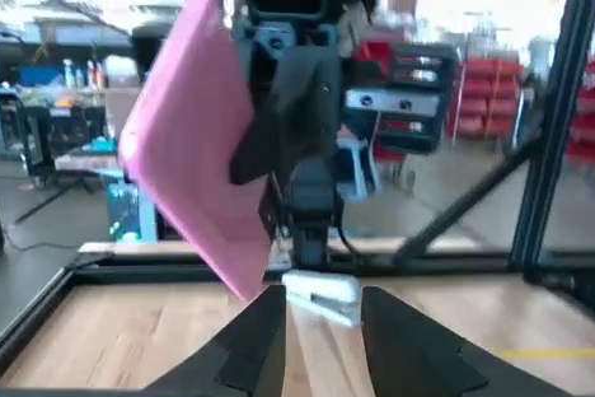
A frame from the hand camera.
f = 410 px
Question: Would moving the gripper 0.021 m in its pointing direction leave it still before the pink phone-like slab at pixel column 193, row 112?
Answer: yes

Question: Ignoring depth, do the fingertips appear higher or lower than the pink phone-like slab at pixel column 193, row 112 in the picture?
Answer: lower

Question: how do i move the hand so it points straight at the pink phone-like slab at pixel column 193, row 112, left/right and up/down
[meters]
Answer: left 0.039 m; up 0.046 m

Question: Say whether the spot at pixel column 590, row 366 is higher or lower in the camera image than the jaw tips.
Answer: lower

